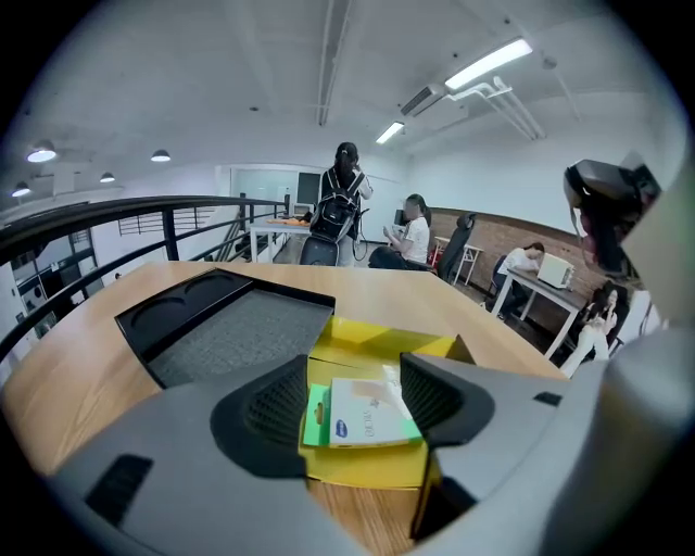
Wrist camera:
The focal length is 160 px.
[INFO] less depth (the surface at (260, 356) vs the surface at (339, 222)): the surface at (260, 356)
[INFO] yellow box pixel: (380, 338)
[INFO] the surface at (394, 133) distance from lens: 2.88 metres
